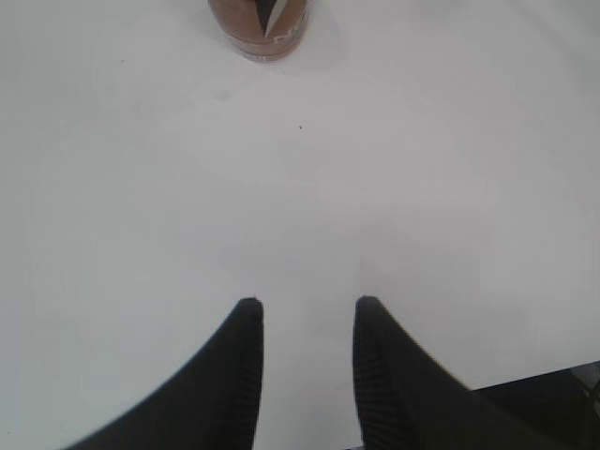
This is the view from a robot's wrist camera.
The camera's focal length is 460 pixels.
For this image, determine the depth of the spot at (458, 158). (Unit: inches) 13.5
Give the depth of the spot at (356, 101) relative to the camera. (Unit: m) 0.339
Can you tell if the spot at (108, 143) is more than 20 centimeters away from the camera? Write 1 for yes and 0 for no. 1
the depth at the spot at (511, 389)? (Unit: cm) 37.0
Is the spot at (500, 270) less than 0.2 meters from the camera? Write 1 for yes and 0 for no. 0
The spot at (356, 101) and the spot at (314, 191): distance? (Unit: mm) 73
